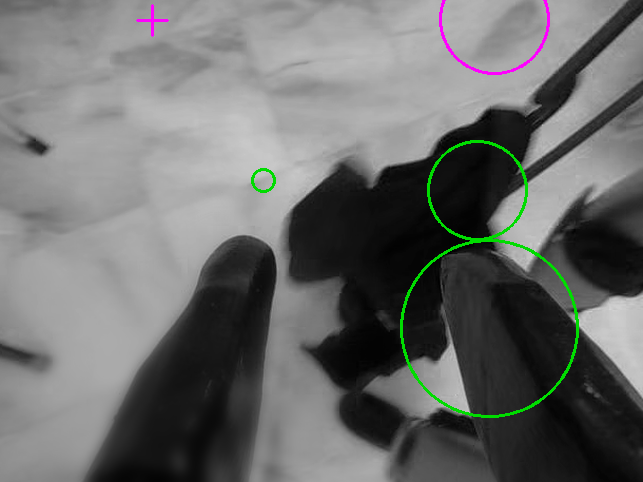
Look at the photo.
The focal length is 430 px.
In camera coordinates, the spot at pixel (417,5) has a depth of 88.3 cm.
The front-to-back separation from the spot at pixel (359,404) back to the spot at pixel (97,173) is 16.0 cm.
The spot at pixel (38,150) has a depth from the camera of 81.8 cm.
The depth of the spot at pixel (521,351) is 6.3 cm.
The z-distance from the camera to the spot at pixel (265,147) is 81.7 cm.
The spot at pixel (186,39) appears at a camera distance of 86.4 cm.
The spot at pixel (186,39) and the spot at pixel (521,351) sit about 95.7 cm from each other.
